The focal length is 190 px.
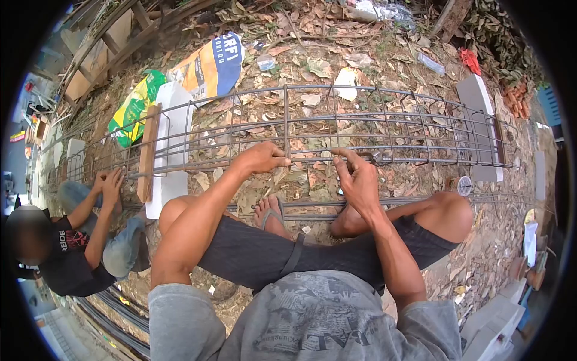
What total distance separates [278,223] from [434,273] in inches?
34.13

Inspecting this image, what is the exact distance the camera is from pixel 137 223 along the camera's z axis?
23.72 inches

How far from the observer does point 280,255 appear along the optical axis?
1.486ft

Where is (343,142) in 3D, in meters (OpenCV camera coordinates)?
(0.228, -0.196, 0.701)

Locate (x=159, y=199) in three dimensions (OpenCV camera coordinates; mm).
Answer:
(-475, 32, 567)

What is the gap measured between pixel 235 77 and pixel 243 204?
1.851ft

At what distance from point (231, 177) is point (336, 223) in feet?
1.45

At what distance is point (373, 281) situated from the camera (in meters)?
0.41

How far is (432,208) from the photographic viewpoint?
12.80 inches

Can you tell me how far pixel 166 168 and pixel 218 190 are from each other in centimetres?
41.1

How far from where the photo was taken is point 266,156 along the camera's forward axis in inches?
15.07

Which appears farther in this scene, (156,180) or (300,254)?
(156,180)

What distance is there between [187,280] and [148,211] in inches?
19.18

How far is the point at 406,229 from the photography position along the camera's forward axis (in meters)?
0.35

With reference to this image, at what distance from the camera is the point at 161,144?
573 millimetres

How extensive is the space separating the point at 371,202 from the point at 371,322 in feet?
0.72

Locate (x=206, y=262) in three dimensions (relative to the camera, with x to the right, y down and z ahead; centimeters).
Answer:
(-19.6, 17.2, 39.5)

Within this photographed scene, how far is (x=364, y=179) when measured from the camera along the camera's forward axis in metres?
0.33

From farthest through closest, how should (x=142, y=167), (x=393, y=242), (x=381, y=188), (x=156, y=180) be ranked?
1. (x=381, y=188)
2. (x=156, y=180)
3. (x=142, y=167)
4. (x=393, y=242)

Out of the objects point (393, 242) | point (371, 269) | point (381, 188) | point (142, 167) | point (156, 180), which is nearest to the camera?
point (393, 242)

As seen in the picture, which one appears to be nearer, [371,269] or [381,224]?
[381,224]

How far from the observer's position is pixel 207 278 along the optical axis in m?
0.74
